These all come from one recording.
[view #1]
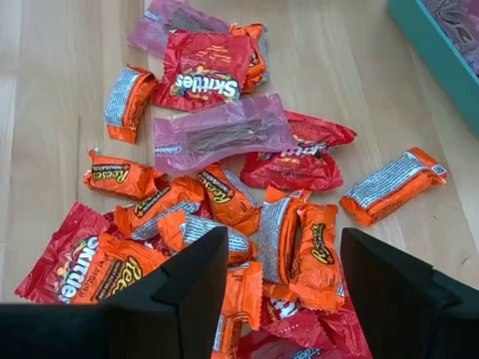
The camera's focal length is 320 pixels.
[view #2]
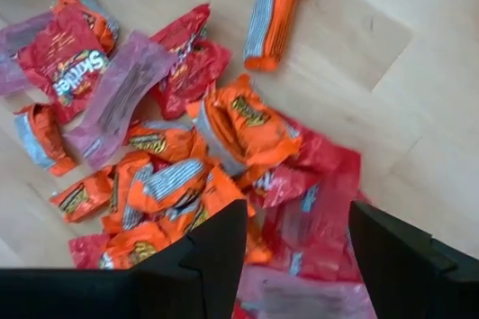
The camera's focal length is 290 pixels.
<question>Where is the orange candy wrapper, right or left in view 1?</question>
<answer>right</answer>
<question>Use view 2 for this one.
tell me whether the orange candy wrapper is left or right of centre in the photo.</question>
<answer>left</answer>
